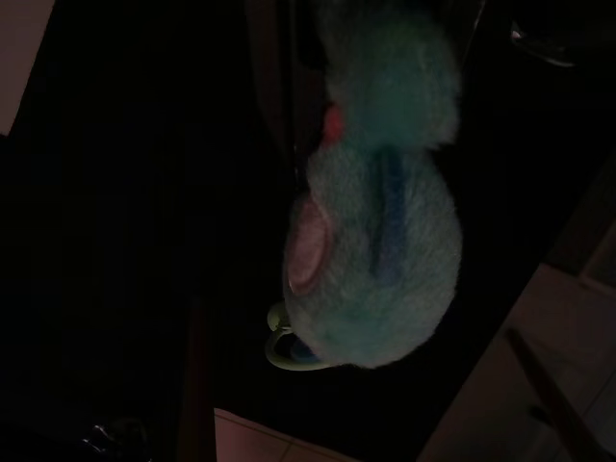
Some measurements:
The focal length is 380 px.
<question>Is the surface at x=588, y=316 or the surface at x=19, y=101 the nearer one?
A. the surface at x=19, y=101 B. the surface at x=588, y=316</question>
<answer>A</answer>
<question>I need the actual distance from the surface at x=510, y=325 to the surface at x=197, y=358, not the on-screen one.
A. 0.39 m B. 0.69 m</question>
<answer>B</answer>
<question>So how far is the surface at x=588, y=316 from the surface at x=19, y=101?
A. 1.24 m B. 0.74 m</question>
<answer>A</answer>
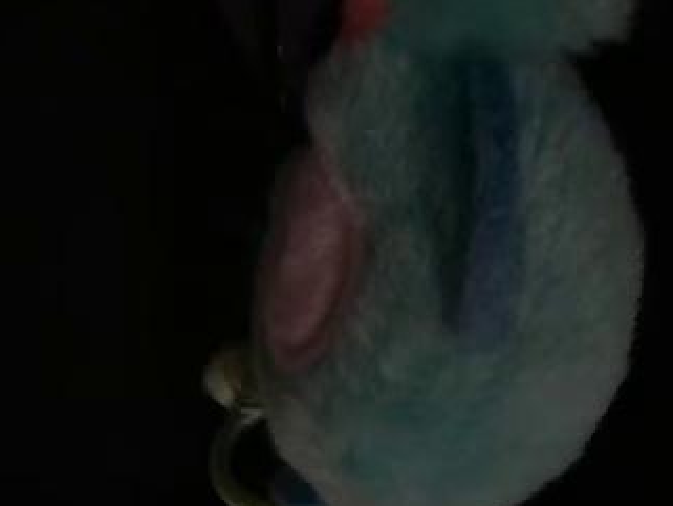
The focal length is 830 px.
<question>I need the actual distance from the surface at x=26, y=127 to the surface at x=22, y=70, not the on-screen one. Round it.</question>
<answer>0.04 m</answer>
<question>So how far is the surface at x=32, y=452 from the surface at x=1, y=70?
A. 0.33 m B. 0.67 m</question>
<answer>A</answer>
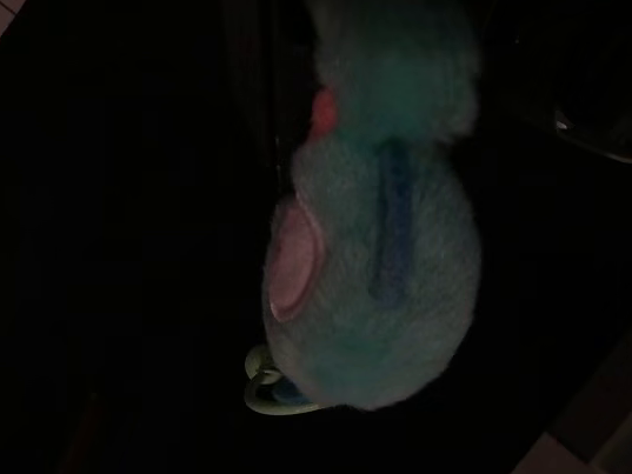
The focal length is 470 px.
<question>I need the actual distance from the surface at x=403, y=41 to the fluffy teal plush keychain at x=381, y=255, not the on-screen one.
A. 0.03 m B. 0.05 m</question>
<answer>A</answer>
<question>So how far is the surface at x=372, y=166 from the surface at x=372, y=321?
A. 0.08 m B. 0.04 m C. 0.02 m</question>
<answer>C</answer>
